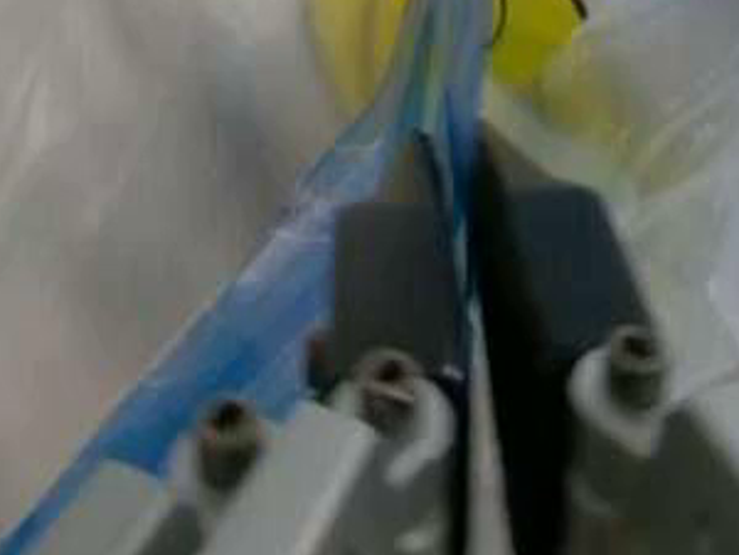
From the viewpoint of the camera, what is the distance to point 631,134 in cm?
20.8

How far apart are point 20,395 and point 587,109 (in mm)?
194

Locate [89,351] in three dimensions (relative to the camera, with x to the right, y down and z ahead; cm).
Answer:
(-9.4, 1.8, 27.2)

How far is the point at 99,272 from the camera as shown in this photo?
27.4 centimetres

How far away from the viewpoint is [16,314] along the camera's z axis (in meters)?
0.272

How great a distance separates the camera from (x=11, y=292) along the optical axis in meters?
0.272

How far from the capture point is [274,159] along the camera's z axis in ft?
0.836

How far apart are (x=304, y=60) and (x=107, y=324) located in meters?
0.096

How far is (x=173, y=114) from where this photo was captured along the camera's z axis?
10.42 inches

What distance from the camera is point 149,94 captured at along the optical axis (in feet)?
0.874

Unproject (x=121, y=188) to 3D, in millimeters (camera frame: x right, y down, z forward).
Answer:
(-85, -23, 272)

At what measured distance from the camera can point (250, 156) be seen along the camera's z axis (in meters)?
0.258

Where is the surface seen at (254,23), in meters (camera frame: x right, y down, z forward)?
(-0.037, -0.061, 0.252)

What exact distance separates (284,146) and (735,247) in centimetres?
13.3

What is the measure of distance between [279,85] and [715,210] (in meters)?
0.131

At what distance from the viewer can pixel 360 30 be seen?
23.8 centimetres
